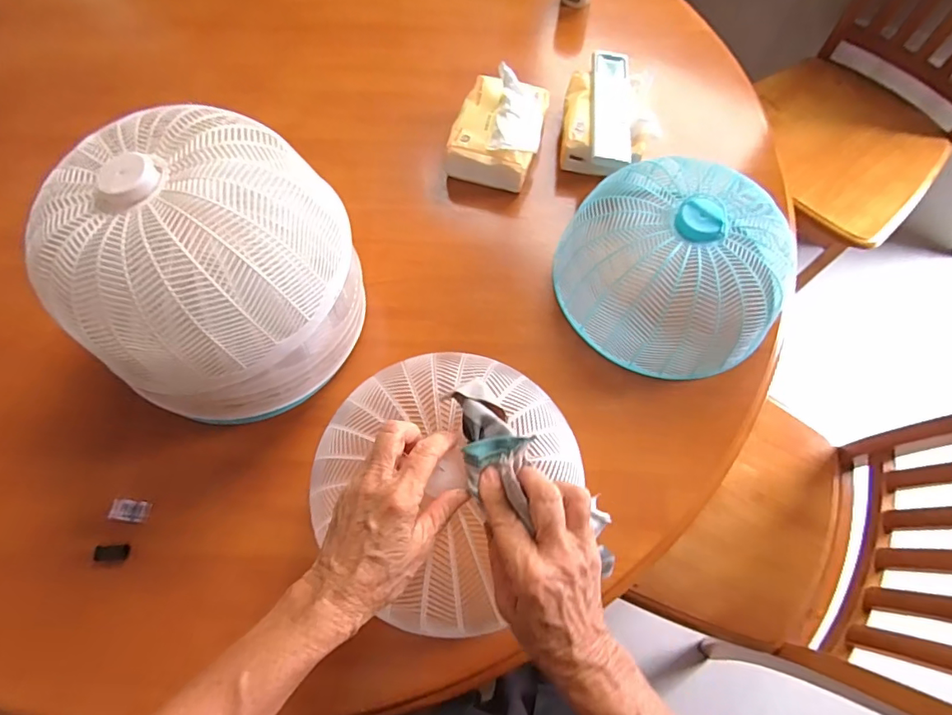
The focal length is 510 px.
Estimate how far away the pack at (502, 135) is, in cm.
60.9
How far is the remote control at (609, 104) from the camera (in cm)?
60.1
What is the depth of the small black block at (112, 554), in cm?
45.9
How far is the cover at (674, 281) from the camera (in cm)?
51.9
